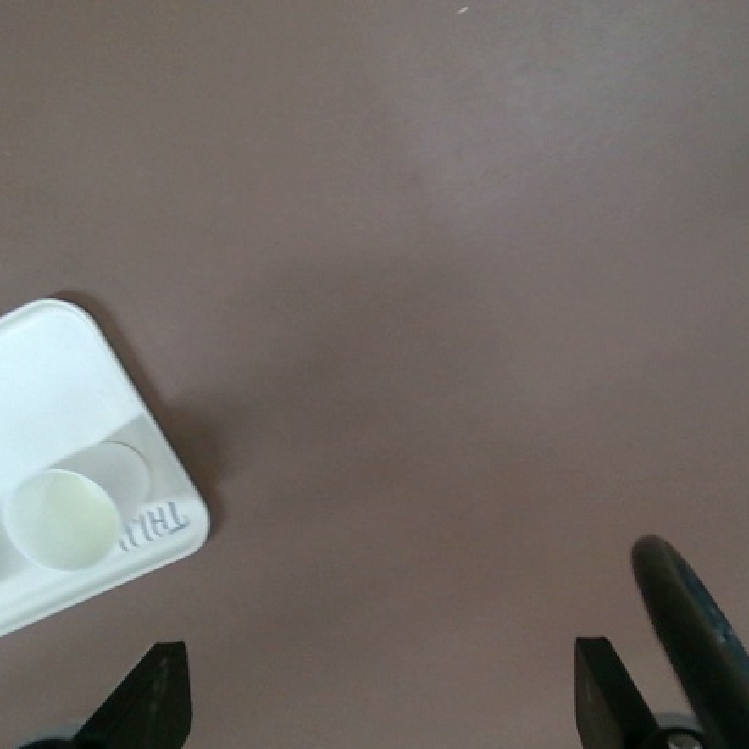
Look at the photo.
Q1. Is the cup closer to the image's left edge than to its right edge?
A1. yes

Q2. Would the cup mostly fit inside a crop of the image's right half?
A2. no

